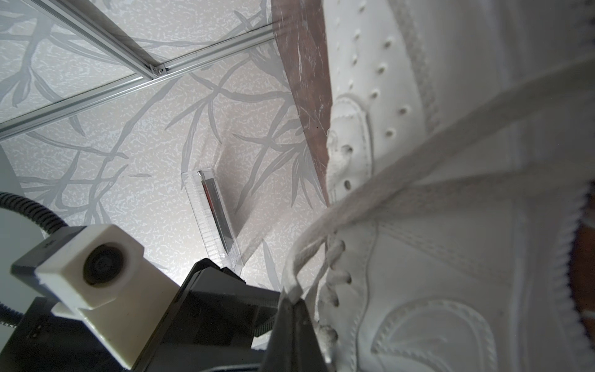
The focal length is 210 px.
checking depth order, the spot at [43, 183] or the spot at [113, 17] nearer the camera? Tell me briefly.
The spot at [113, 17], I think.
Report the depth value at the spot at [196, 126]. Answer in centimeters. Tell me briefly.
Roughly 69.6 centimeters.
Quick check: how far is the spot at [113, 17] from the spot at [362, 285], in centimeters? Tell me briefly.
About 66.7 centimeters.
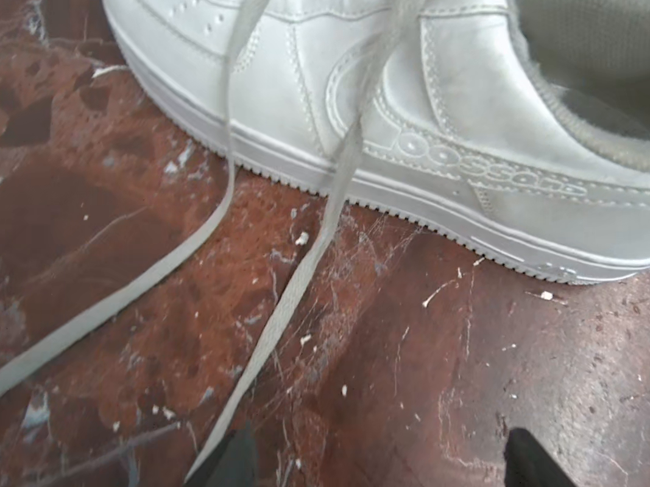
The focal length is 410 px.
checking depth order, the spot at [329, 227] or the spot at [54, 139] nearer the camera? Tell me briefly.
The spot at [329, 227], I think.
Report the depth value at the spot at [396, 294]. Answer in centimeters. Tell me briefly.
Roughly 18.3 centimeters.
Quick check: how far is the spot at [119, 273] from the spot at [103, 178], in centimeters? Tell me briefly.
About 4.6 centimeters.
